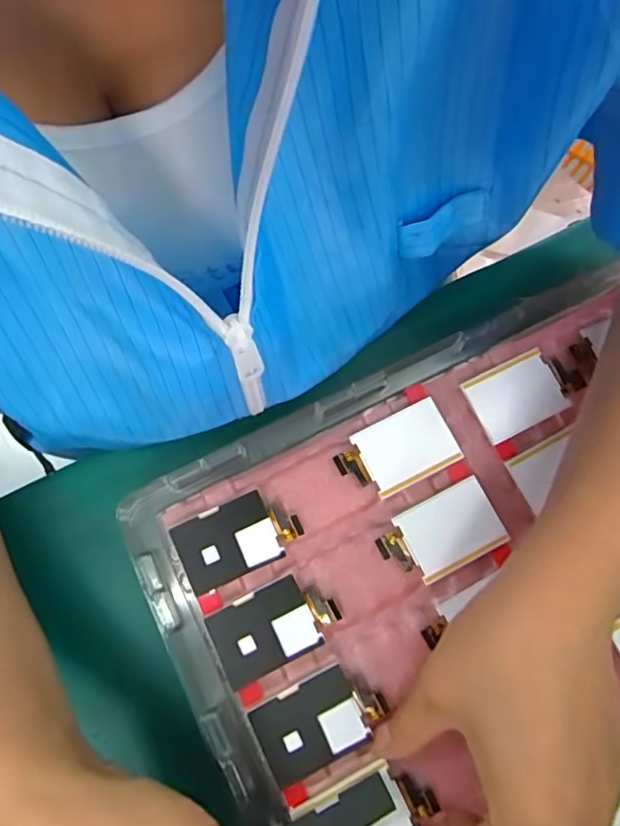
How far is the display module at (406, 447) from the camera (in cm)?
27.0
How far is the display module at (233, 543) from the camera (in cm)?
25.9
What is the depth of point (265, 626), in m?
0.249
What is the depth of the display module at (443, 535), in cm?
26.4
